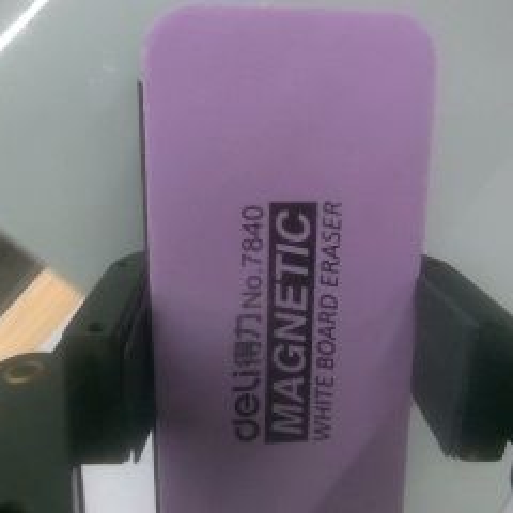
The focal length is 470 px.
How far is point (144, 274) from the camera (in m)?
0.090
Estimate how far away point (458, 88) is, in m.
0.145
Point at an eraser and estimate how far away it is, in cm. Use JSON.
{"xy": [289, 90], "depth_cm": 7.6}
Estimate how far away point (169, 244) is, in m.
0.081
